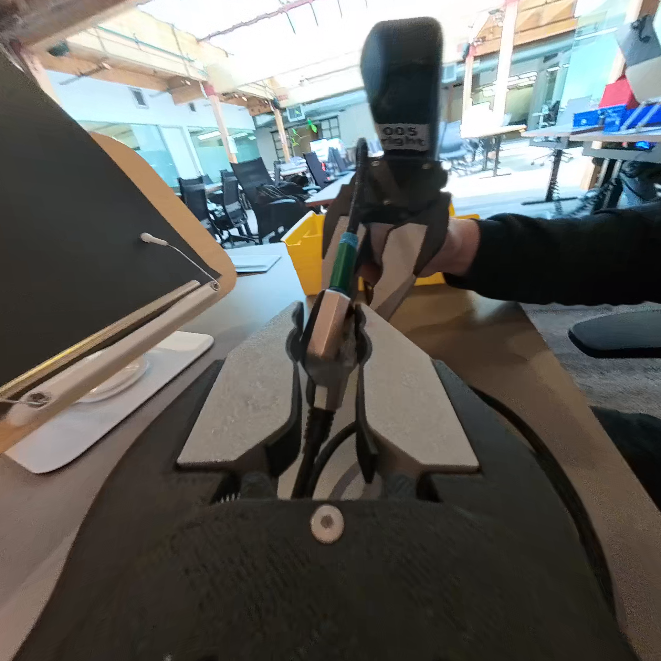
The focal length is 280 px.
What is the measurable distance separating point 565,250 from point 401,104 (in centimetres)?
24.2

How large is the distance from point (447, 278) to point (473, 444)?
30.0cm

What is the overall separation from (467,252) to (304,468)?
267 mm

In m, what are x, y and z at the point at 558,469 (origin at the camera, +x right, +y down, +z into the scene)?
(0.153, 0.093, 0.185)

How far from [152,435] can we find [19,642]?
0.222 meters

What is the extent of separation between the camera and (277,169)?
4.286m

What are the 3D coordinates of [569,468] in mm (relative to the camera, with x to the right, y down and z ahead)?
(159, 92, 184)

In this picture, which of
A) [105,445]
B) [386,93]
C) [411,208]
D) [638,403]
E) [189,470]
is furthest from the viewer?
[638,403]

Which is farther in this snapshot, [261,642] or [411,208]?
[411,208]

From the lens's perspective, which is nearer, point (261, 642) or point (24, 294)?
point (261, 642)

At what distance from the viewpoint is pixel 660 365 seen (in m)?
1.135

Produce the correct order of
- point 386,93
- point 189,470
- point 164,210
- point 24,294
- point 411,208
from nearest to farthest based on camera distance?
point 189,470 → point 386,93 → point 411,208 → point 24,294 → point 164,210

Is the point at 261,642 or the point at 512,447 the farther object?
the point at 512,447

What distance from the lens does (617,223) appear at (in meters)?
0.289

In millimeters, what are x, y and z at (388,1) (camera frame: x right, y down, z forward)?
(973, -5558, 4681)

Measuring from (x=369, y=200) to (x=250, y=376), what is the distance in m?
0.179

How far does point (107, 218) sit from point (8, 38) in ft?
22.036

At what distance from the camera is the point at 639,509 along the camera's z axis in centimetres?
16.0

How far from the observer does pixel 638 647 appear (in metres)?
0.120

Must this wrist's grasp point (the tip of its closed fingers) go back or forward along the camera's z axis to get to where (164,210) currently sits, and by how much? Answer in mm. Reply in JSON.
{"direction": "forward", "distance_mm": 200}

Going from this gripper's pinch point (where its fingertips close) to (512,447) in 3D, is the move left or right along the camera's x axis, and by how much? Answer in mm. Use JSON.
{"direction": "right", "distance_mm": 44}

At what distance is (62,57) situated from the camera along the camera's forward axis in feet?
15.091

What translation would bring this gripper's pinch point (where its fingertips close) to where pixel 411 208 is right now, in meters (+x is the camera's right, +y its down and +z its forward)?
(0.060, -0.075, 0.051)

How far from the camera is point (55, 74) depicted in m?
4.695

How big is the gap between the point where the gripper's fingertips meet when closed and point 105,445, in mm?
286

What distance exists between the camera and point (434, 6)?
4.549 metres

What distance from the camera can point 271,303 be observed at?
0.491 meters
